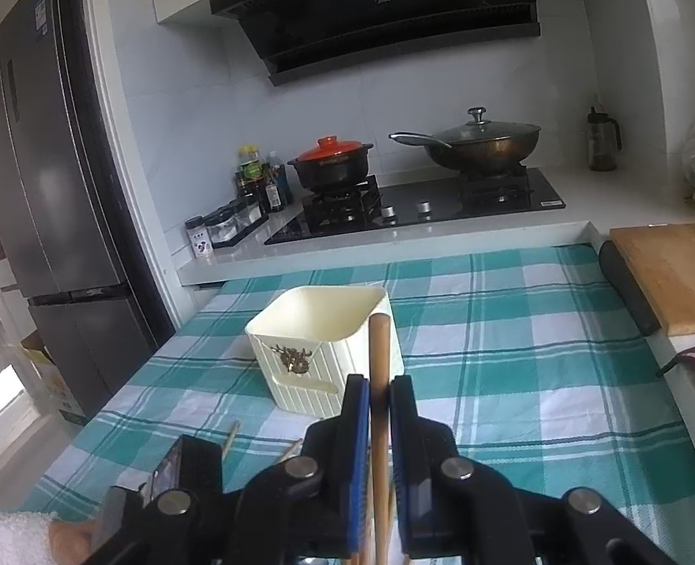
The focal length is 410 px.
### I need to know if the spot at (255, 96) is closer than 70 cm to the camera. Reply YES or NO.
NO.

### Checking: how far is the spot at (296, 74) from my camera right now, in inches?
Maybe 48.6 in.

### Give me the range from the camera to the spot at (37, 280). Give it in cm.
Roughly 129.8 cm.

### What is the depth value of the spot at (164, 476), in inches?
Roughly 8.3 in from the viewpoint.

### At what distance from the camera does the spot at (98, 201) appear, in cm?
I'd estimate 98.9 cm.

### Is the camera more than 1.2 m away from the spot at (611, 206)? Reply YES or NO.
NO.

